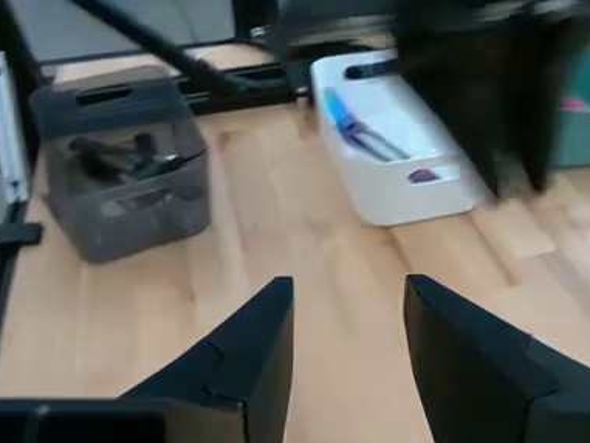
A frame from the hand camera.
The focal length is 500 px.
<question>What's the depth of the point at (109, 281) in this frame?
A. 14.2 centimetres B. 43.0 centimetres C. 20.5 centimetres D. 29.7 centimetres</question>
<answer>B. 43.0 centimetres</answer>
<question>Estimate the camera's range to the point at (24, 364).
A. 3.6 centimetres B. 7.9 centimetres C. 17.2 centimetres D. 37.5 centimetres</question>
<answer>D. 37.5 centimetres</answer>
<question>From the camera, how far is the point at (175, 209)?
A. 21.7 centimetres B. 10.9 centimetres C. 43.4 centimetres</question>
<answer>C. 43.4 centimetres</answer>
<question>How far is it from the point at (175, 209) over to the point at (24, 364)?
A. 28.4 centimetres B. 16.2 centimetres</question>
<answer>B. 16.2 centimetres</answer>
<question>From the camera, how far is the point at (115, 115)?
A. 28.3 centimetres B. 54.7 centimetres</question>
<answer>B. 54.7 centimetres</answer>
